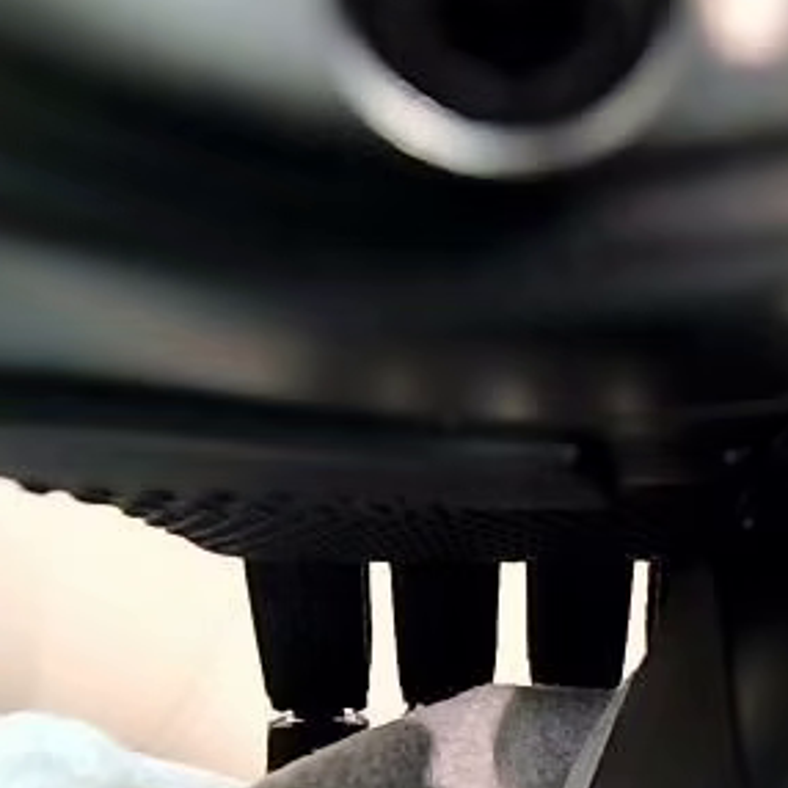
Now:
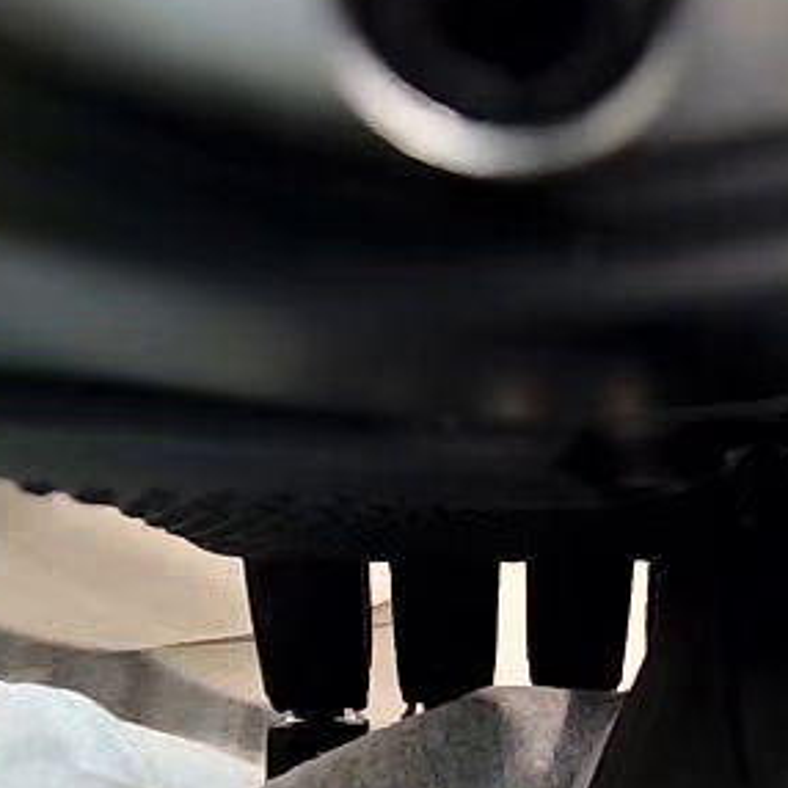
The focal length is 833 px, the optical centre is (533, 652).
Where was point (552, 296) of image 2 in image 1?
on the gripper
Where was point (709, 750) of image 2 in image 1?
on the gripper
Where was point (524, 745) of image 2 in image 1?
moved
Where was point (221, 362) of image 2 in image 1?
on the gripper
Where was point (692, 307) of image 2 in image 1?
on the gripper
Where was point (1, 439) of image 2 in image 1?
on the gripper
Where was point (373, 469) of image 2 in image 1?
on the gripper
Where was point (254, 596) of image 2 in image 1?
on the gripper
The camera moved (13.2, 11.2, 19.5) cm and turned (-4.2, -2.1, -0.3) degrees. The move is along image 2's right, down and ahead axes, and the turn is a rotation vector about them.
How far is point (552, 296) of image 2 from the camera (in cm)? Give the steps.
In image 1: it moves with the camera, so can't triangulate
Depth: about 5.0 cm
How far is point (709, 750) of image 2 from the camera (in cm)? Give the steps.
In image 1: it moves with the camera, so can't triangulate
Depth: about 6.2 cm
